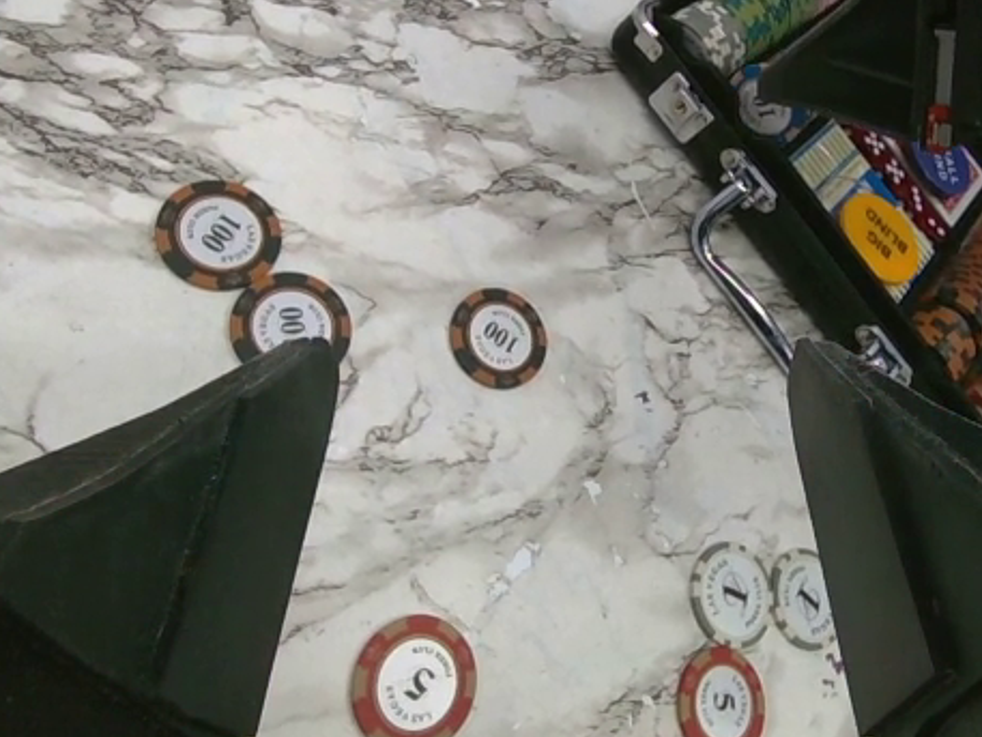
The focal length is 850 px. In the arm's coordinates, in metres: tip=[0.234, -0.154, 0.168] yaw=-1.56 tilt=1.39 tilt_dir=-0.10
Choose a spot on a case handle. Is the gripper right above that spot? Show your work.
Case handle: pixel (727, 276)
Going straight down, the gripper lands at: (324, 512)
Offset right in the picture ≈ 0.166 m
Offset up in the picture ≈ 0.122 m
Picture right, in the arm's axes = (cos(yaw), sin(yaw)) = (cos(-1.56), sin(-1.56)) = (0.011, -1.000)
Picture up, in the arm's axes = (-sin(yaw), cos(yaw)) = (1.000, 0.011)
Move = offset right * picture right + offset up * picture up = 0.166 * (0.011, -1.000) + 0.122 * (1.000, 0.011) = (0.124, -0.165) m
New position = tip + move = (0.234, -0.154) + (0.124, -0.165) = (0.358, -0.319) m
Distance to move = sqrt(0.124^2 + (-0.165)^2) = 0.206 m
Lined up (within 0.02 m)? 0.206 >= 0.02, so no
